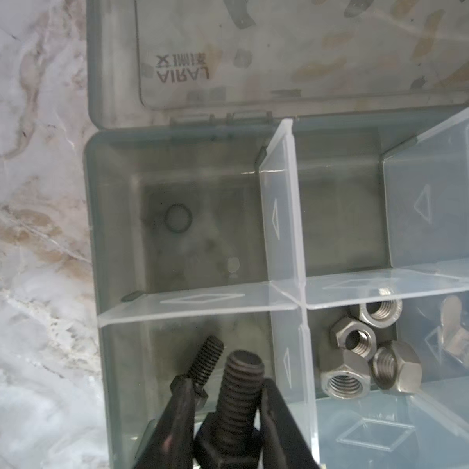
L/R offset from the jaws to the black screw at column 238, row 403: right: 0.1 inches
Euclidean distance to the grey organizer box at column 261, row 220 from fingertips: 3.3 inches
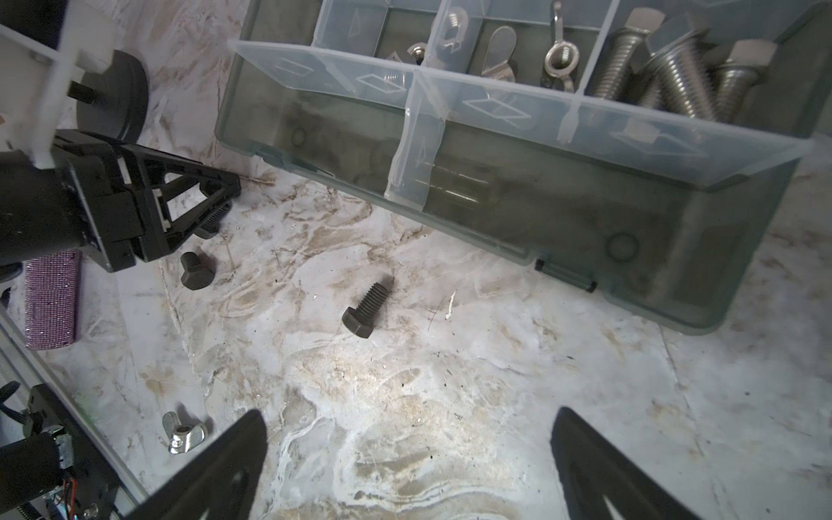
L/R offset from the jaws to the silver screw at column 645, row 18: right: 4.3 inches
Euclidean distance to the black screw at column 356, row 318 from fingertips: 4.2 inches
